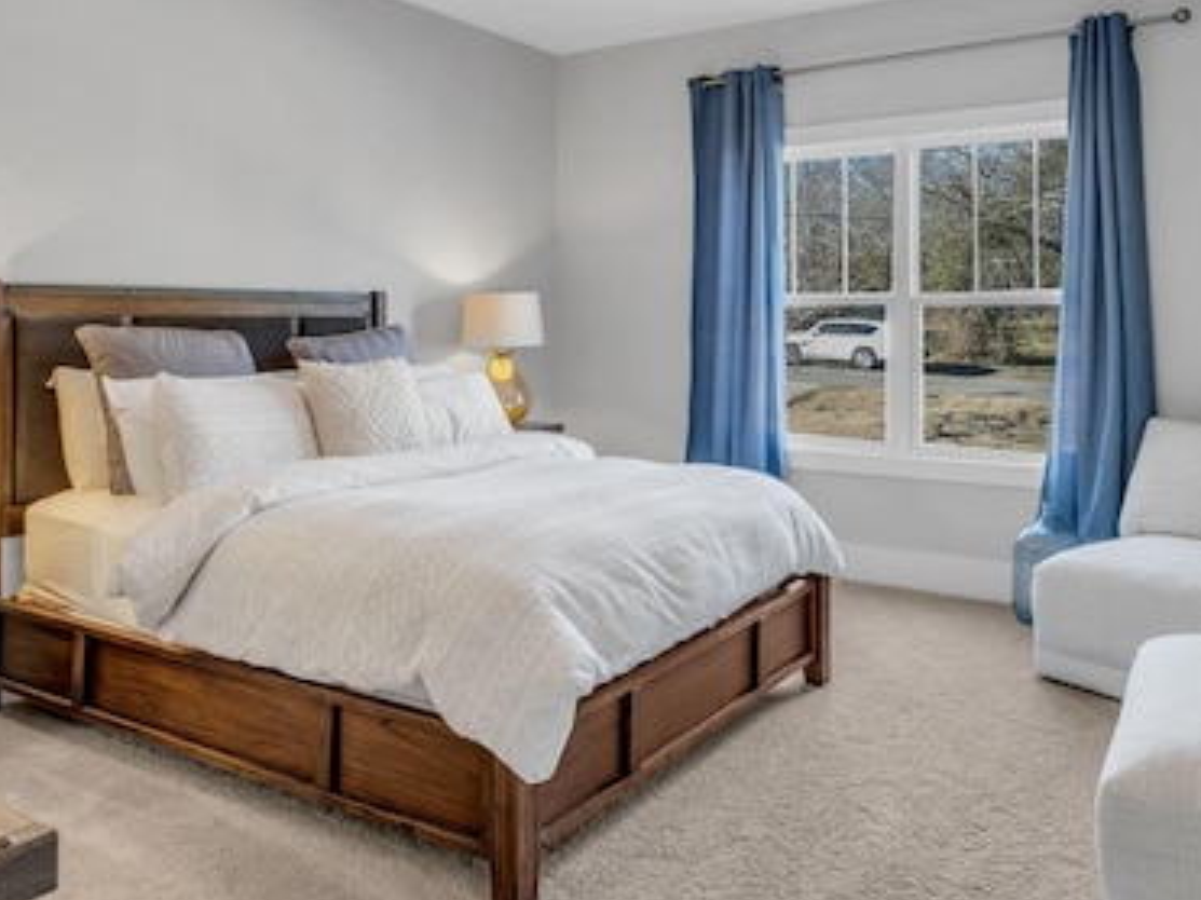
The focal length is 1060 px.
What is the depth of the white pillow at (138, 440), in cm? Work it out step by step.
Edge pixels: (128, 378), (139, 496)
Physical span ≈ 37.0 cm
Apparent span = √((139 - 128)² + (496 - 378)²) = 119 px
Distance = focal length · physical span / apparent span = 1060 · 37.0 / 119 = 329.6 cm
